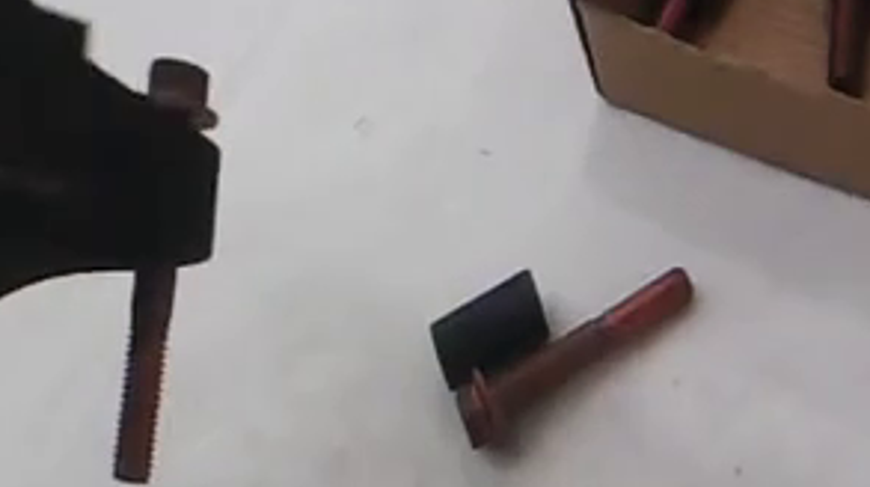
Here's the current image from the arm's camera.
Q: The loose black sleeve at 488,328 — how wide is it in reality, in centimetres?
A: 1.9cm.
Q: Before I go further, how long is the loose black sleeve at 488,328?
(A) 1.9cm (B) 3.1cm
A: (B) 3.1cm
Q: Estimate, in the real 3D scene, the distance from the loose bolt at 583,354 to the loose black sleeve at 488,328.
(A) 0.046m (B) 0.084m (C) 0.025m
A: (C) 0.025m
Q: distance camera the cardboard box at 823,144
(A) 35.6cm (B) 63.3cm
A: (A) 35.6cm
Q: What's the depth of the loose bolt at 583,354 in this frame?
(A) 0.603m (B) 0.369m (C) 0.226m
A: (B) 0.369m
